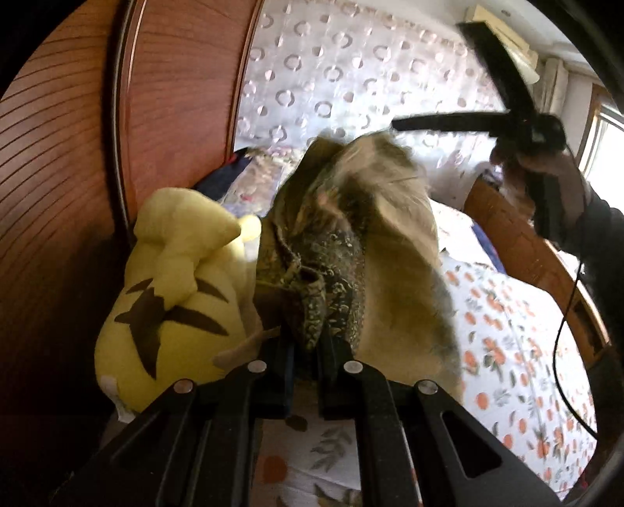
The range from the camera to the yellow plush near (168, 296) is 23.5 cm.
Taking depth into account, the garment near (374, 249) and the yellow plush near (168, 296) are 21.6 cm apart.
The estimated depth of the garment near (374, 249) from the camera is 17.7 cm.
Along the viewing axis, the point at (124, 125) lies beyond the point at (386, 407) by 25.6 cm.
Looking at the point at (340, 452) and the point at (117, 346), the one further back is the point at (117, 346).
The actual distance between the point at (386, 407) and the point at (340, 452) is close to 9.8 cm.
Looking through the camera, the point at (123, 353) is about 19.4 cm away.
